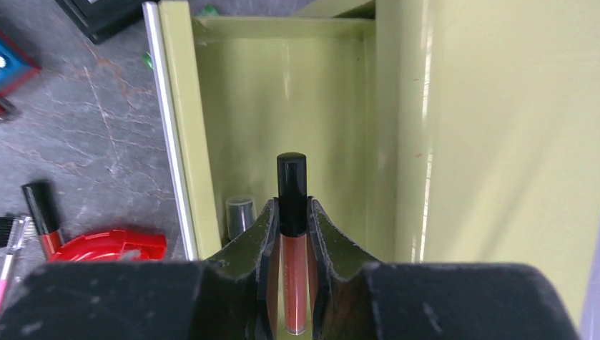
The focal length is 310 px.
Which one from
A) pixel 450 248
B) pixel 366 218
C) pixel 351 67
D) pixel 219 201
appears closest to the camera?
pixel 450 248

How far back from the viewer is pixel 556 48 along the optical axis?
16.4 centimetres

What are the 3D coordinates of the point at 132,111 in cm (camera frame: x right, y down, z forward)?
(-13.4, -4.7, 24.6)

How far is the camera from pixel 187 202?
0.508ft

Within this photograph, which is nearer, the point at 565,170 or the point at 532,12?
the point at 532,12

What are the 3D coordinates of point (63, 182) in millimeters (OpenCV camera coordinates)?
(-183, 9, 235)

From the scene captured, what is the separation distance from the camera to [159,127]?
0.843ft

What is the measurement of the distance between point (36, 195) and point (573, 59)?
35.7 cm

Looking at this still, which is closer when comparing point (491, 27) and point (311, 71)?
point (491, 27)

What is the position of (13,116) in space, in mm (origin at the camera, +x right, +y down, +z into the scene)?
(-201, -38, 214)

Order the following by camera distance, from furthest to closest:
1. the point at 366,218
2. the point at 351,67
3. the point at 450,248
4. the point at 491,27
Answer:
1. the point at 366,218
2. the point at 351,67
3. the point at 450,248
4. the point at 491,27

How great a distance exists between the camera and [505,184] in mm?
180

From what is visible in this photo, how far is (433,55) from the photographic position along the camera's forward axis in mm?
146

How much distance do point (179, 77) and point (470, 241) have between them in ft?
0.59

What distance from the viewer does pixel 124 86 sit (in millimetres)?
240

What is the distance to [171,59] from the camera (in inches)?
5.27

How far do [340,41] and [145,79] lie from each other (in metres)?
0.16

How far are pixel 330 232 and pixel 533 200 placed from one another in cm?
16.3

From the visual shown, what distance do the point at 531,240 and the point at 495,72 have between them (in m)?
0.12

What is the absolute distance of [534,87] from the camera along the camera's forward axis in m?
0.17

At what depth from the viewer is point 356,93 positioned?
23.2 cm

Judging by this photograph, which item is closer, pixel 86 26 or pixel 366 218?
pixel 86 26

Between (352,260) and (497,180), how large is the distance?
144mm
